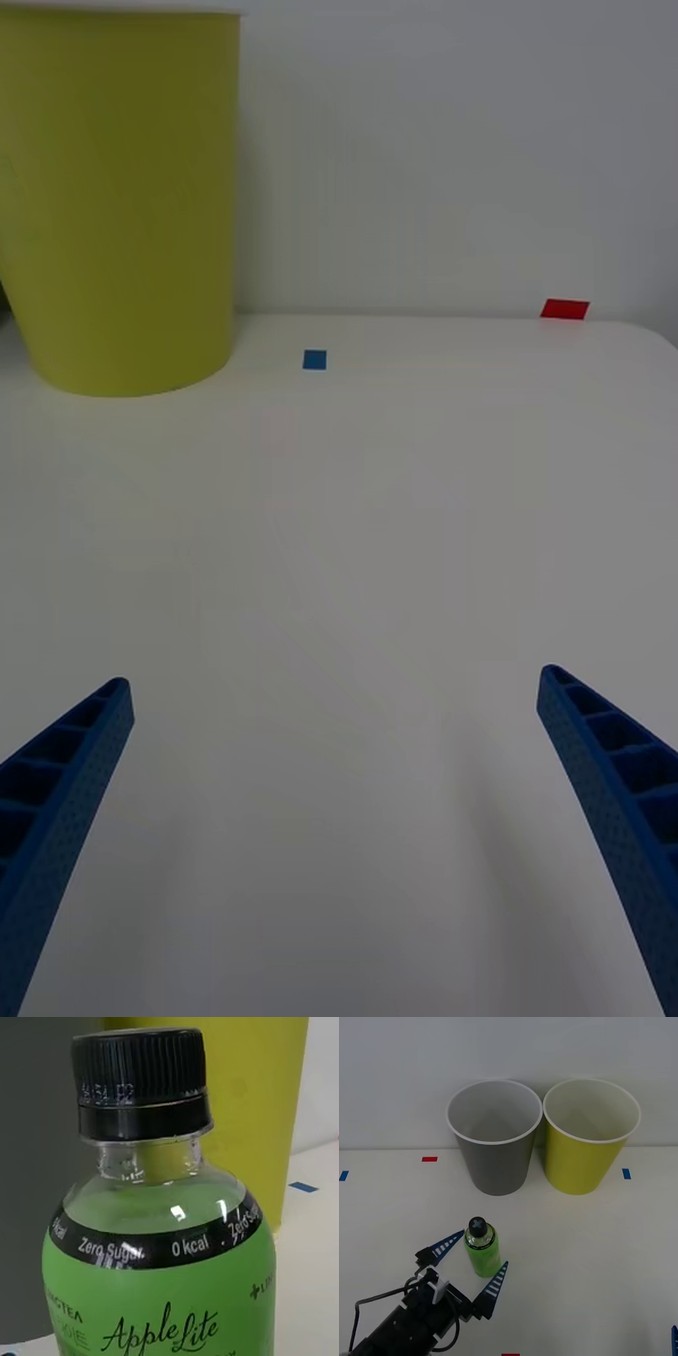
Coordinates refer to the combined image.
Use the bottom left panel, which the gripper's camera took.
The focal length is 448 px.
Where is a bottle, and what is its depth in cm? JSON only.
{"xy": [161, 1348], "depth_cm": 10.0}
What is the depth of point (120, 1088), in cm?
9.2
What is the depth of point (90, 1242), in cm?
9.8
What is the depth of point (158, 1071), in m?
0.092
